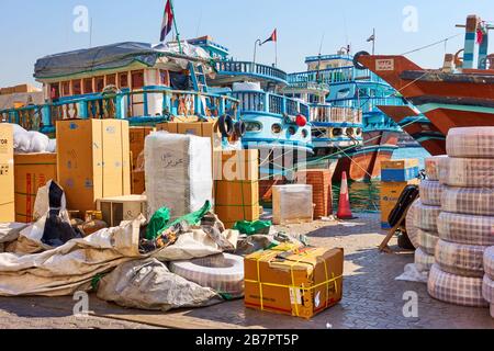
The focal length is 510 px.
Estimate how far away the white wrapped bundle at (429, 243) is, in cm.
620.7
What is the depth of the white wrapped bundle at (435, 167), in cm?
664.1
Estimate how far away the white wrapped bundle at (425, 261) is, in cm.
629.7
